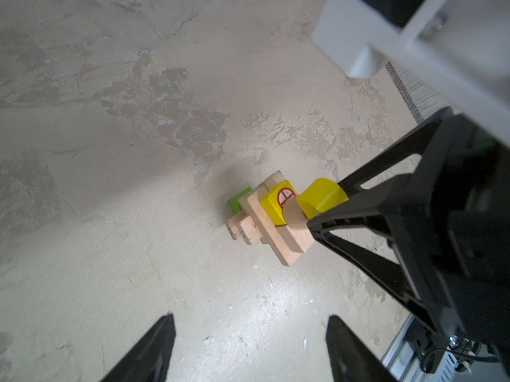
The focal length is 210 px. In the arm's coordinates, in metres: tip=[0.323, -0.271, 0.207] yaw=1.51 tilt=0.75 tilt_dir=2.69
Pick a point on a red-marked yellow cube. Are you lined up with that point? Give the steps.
Red-marked yellow cube: pixel (274, 199)
Going straight down, the gripper lands at: (197, 259)
Error right in the image ≈ 0.052 m
Error up in the image ≈ 0.057 m
Image right, in the arm's axes = (cos(yaw), sin(yaw)) = (cos(1.51), sin(1.51)) = (0.061, 0.998)
Image up, in the arm's axes = (-sin(yaw), cos(yaw)) = (-0.998, 0.061)
Move = error right × image right + error up × image up = 0.052 × (0.061, 0.998) + 0.057 × (-0.998, 0.061) = (-0.054, 0.055) m
Goal = tip + move = (0.323, -0.271) + (-0.054, 0.055) = (0.269, -0.216) m
Distance to move = √((-0.054)² + 0.055²) = 0.077 m
Lined up (within 0.02 m)? 0.077 ≥ 0.02, so no
